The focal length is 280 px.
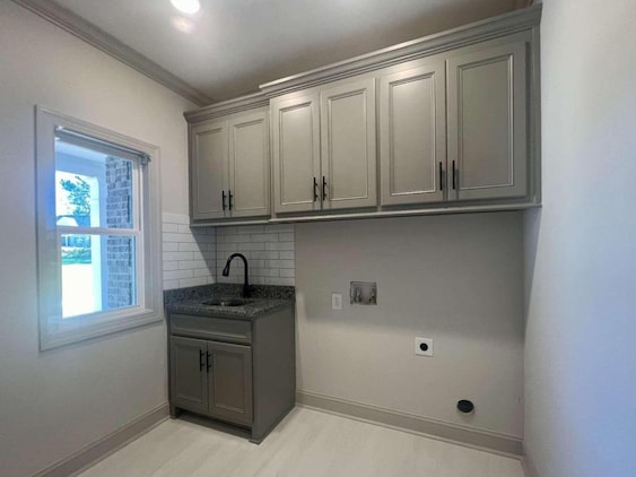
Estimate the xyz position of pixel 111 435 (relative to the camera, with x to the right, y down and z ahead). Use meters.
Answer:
(-1.38, 1.32, 1.87)

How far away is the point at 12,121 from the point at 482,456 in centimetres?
333

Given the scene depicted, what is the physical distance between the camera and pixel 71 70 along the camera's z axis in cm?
181

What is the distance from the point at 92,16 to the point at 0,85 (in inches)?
26.2

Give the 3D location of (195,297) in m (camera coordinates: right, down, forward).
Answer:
(-1.10, 0.55, 2.58)

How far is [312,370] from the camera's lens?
7.77 ft

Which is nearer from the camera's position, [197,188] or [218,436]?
[218,436]

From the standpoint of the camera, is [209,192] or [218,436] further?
[209,192]

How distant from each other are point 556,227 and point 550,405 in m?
0.81

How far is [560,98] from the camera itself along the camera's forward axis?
1169mm

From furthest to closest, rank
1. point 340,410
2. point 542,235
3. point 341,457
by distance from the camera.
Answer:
1. point 340,410
2. point 341,457
3. point 542,235

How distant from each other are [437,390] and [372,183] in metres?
1.53

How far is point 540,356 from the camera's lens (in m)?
1.39

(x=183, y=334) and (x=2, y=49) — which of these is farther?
(x=183, y=334)

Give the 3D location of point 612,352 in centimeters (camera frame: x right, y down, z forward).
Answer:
(85, 33, 77)

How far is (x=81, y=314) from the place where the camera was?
1.87 metres

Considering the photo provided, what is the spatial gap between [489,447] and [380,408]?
74cm

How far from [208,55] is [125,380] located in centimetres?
240

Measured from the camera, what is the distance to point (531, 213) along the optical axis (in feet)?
5.19

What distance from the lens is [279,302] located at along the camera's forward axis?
2331 mm

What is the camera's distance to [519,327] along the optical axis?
1758mm

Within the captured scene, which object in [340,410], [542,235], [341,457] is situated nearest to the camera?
[542,235]

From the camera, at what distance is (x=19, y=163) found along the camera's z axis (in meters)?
1.57
